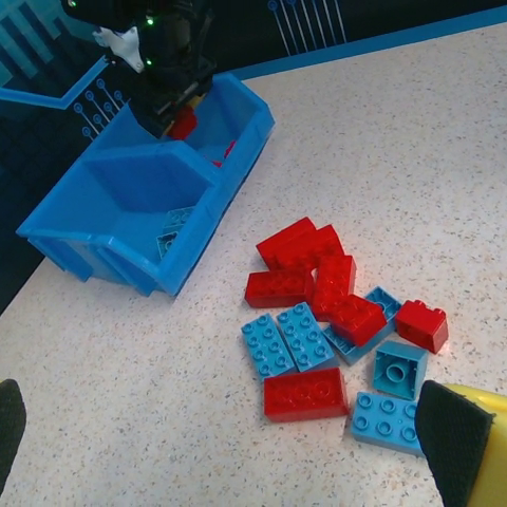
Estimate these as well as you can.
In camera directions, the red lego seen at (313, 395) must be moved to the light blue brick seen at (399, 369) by 0.063 meters right, 0.024 meters up and 0.011 meters back.
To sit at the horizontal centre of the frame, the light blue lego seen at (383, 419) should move left.
